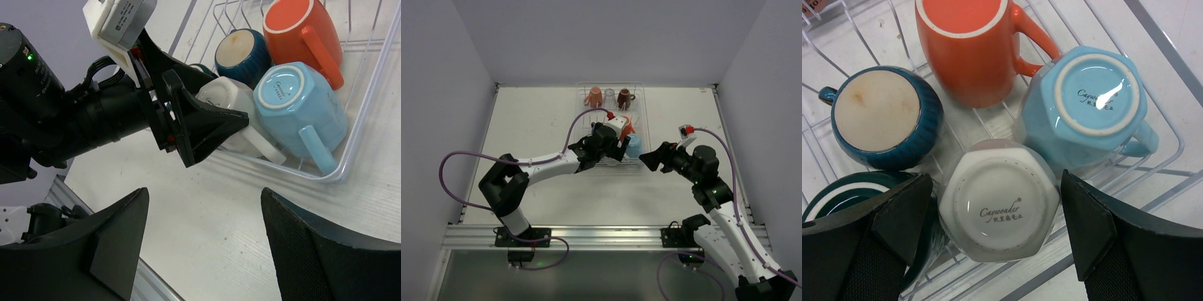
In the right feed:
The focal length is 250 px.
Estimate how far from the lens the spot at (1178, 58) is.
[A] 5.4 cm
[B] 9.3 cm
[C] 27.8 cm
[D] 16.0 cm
[C] 27.8 cm
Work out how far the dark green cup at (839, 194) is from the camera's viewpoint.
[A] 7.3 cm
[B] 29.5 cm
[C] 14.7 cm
[C] 14.7 cm
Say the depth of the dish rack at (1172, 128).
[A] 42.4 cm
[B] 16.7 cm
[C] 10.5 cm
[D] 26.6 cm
[D] 26.6 cm
